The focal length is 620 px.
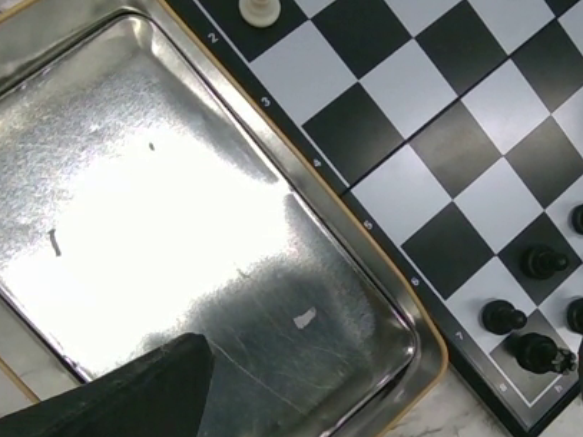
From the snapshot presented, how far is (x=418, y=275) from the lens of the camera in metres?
0.263

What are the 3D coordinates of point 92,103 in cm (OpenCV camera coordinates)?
(-7.6, -4.4, 27.1)

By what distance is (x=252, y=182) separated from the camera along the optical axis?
10.78 inches

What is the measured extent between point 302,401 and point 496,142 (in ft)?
0.469

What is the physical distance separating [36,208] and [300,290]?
0.349 feet

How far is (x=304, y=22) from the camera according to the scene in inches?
10.50

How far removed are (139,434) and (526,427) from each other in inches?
8.03

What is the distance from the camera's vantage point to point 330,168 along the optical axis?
0.264 m

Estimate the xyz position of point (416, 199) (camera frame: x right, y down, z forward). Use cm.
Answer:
(5.4, -0.8, 26.5)

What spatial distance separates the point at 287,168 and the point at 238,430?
0.112 meters

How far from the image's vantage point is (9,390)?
26.4 cm

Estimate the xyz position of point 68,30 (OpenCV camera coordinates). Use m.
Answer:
(-0.081, -0.069, 0.259)

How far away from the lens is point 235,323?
269mm

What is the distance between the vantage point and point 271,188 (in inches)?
10.79

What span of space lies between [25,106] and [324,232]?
0.125 m

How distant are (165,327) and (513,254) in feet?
0.499

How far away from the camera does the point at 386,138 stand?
26.6cm

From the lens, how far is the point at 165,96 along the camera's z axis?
0.273m
